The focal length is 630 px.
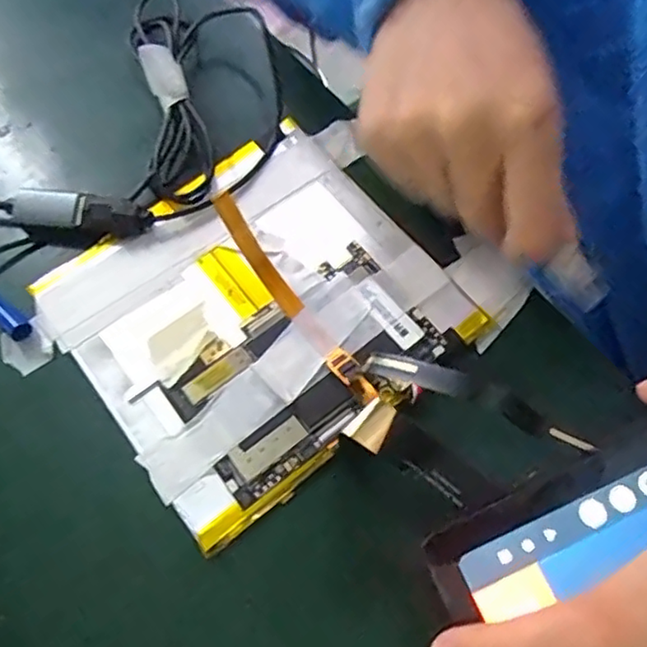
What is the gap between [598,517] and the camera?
186 mm

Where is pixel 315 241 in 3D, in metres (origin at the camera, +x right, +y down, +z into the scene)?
(-0.003, -0.033, 0.252)

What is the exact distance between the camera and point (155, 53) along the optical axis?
273 millimetres

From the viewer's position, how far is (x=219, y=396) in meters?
0.23

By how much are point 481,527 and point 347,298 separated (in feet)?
0.31

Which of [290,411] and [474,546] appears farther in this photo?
[290,411]

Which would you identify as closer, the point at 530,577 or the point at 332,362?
the point at 530,577

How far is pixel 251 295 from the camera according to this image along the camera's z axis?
24.5 cm

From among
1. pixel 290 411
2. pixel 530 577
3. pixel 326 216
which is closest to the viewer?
pixel 530 577

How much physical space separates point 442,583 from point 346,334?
91mm

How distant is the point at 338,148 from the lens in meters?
0.27

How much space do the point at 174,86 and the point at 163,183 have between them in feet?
0.15

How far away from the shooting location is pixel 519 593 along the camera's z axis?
179 mm

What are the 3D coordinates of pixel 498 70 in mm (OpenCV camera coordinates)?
(56, -81, 200)

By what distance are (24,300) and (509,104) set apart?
19.4 centimetres

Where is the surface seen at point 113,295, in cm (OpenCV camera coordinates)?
(-8.2, -1.1, 24.7)

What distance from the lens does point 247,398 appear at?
22.6 cm

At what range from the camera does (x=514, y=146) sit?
0.649 ft

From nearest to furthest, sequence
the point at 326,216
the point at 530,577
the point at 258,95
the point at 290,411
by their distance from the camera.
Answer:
the point at 530,577 < the point at 290,411 < the point at 326,216 < the point at 258,95

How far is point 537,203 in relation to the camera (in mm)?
204

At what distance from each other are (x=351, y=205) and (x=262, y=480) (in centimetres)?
11.5

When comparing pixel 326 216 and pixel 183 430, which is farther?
pixel 326 216

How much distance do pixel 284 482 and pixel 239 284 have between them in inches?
3.07
